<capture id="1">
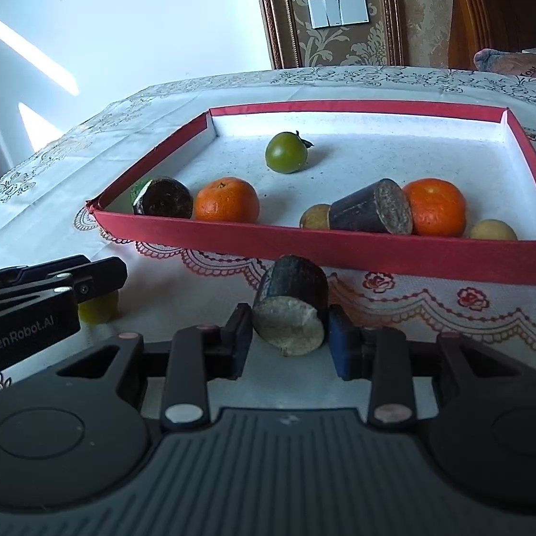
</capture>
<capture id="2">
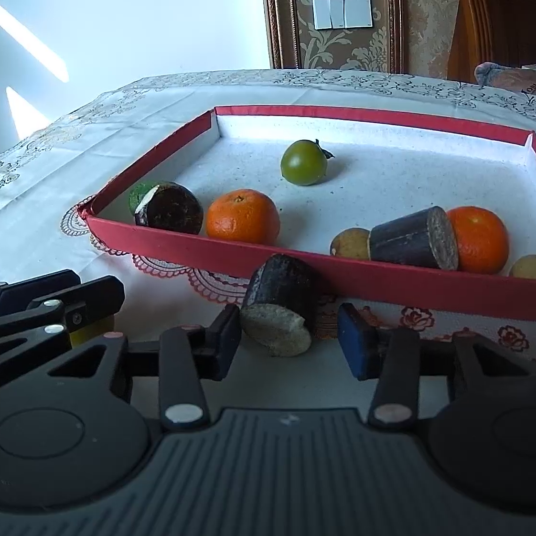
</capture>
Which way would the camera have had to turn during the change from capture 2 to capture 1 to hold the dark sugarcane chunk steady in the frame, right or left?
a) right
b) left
b
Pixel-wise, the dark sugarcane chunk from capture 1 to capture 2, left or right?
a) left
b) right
b
